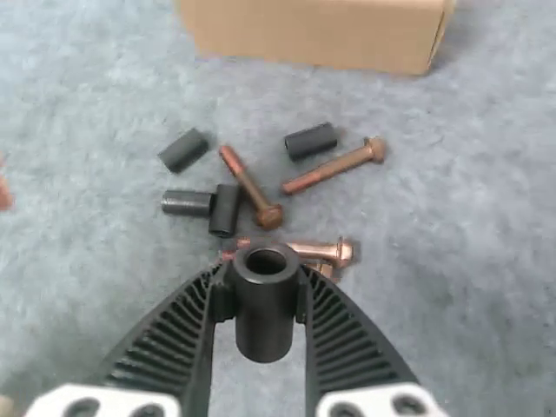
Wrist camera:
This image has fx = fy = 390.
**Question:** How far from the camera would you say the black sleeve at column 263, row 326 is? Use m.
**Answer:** Approx. 0.124m.

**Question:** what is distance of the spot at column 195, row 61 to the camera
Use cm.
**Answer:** Approx. 32.7cm.

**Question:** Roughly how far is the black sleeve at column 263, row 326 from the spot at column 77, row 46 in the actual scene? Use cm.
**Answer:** Approx. 33.9cm.

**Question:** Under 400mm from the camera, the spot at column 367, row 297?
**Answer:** Yes.

